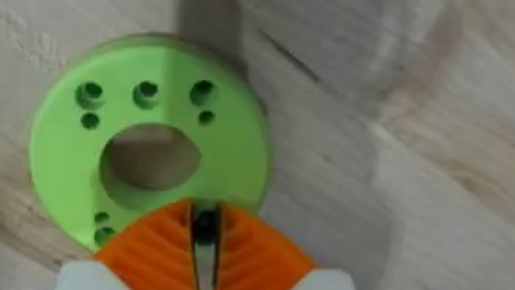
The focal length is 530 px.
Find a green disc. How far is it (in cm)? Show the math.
Location: (144, 80)
Opposite edges: (29, 163), (259, 107)
Size in the image = √((259 − 29)² + (163 − 107)²) = 237 px
Physical size ≈ 8.4 cm
Distance = focal length × physical size / size in the image = 530 × 8.4 / 237 = 18.8 cm
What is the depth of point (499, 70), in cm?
19.6
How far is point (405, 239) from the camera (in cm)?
23.3
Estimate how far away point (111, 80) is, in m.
0.17
